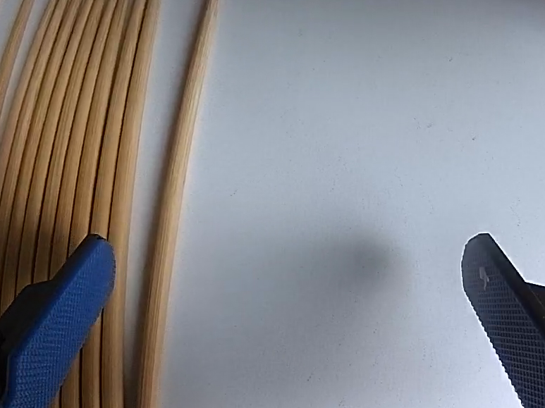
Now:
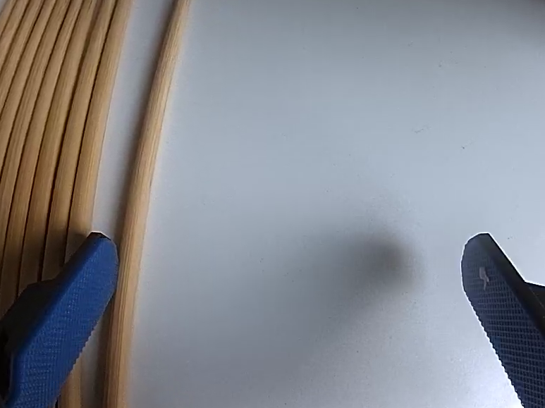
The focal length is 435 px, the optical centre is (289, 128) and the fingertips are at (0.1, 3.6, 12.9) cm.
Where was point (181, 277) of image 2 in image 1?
[211, 275]
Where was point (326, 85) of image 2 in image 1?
[344, 86]
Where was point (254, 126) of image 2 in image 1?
[277, 129]
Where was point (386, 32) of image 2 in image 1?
[399, 30]
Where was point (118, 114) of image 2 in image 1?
[151, 124]
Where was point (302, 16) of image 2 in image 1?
[321, 20]
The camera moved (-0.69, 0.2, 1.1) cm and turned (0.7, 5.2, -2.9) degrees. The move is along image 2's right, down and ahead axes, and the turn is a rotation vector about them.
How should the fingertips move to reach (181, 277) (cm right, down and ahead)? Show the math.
Match in image 1: (211, 275)
Lens distortion: too large to triangulate
Depth by eye ≈ 11.8 cm
Right of the camera ≈ -3.1 cm
Down from the camera ≈ 4.3 cm
From the fingertips = (right, down, depth) − fingertips = (-3.1, 4.3, 11.8) − (0.1, 3.6, 12.9) = (-3.2, 0.7, -1.1) cm
Would closing now pinch that exact spot? maybe
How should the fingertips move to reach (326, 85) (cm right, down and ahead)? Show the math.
Match in image 1: (344, 86)
Lens distortion: small
Corrected for the turn = (344, 86) rotated by (-0.7, -5.2, 2.9) degrees = (306, 93)
Shift in x = 306 − 326 = -20 px
Pixels from centre = 306 − 289 = 17 px
Depth = (focal length × move right − pixels from centre × move ahead) ÷ shift = (435 × (-0.69) − 17 × 1.1) ÷ (-20) = (-300.15 − 18.7) ÷ (-20) = -318.85 ÷ (-20) = 15.9 cm
Right of the camera = (x − centre x) × depth ÷ focal length = (326 − 289) × 15.9 ÷ 435 = 1.4 cm
Down from the camera = (y − centre y) × depth ÷ focal length = (85 − 128) × 15.9 ÷ 435 = -1.6 cm
From the fingertips = (right, down, depth) − fingertips = (1.4, -1.6, 15.9) − (0.1, 3.6, 12.9) = (1.3, -5.2, 3.0) cm
Would closing now pinch that exact spot? no
